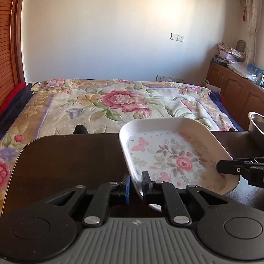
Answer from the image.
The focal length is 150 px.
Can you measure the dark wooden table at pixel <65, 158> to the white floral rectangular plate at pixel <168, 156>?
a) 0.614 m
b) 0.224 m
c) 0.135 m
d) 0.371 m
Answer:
c
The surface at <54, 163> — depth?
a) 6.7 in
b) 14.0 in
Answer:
a
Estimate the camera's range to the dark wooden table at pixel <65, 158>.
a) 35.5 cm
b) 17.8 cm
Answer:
b
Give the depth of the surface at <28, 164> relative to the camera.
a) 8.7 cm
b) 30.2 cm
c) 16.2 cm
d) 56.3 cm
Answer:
c
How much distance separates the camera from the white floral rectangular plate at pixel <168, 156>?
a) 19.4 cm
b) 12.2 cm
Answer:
a
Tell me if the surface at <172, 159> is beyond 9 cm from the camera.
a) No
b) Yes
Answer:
b
